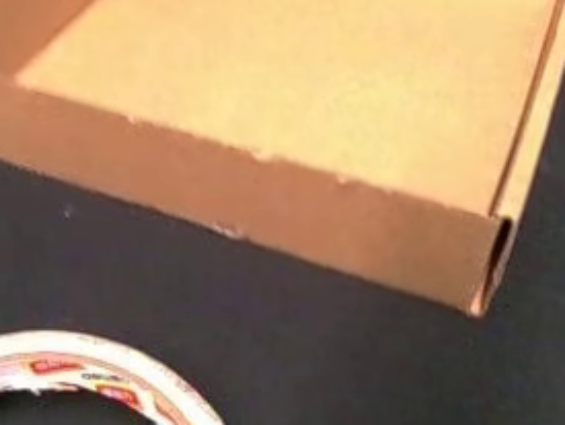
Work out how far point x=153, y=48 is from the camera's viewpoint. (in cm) 33.5cm.
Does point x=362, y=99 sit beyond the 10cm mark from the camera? Yep.
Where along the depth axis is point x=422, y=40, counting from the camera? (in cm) 34.4cm.
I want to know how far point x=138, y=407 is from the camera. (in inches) 7.9in.
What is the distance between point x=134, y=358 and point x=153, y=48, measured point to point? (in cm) 17.6cm.
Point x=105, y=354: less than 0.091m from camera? Nope.
